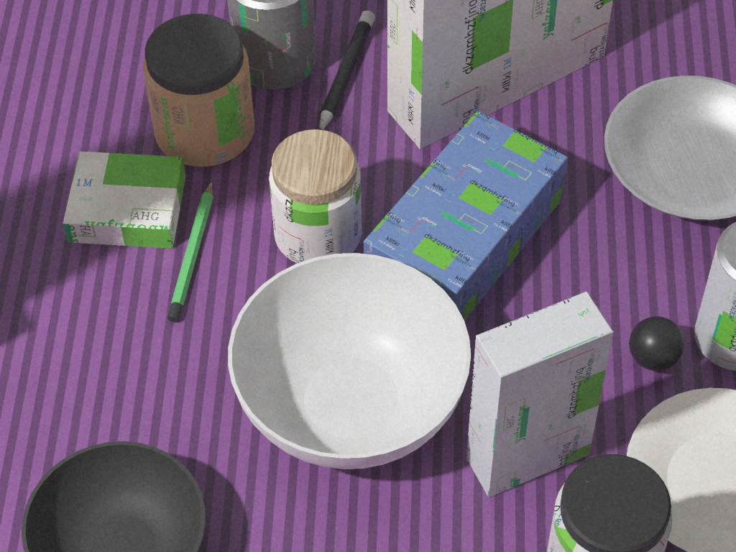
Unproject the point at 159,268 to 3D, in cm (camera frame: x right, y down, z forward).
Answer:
(-17.2, -0.6, 140.6)

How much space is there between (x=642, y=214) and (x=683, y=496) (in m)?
0.269

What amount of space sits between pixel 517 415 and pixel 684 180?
35.3cm

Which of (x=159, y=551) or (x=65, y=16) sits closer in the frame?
(x=159, y=551)

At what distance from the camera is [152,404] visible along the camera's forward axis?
52.40 inches

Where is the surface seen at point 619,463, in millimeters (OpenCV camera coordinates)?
(170, 127, 1148)

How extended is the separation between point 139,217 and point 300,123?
0.594 feet

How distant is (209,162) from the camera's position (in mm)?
1456

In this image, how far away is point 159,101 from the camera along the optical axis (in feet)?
4.618

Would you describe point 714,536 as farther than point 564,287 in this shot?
No

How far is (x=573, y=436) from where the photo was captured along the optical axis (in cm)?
126.2

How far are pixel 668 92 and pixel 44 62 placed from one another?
0.559 metres

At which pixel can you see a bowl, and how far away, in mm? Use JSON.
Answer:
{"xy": [349, 359], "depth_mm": 1348}

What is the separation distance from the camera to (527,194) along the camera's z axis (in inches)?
54.09

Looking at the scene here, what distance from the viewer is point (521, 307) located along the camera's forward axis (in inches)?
54.34

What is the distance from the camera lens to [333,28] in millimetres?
1560

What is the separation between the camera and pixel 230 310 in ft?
4.532

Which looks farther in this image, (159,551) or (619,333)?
(619,333)
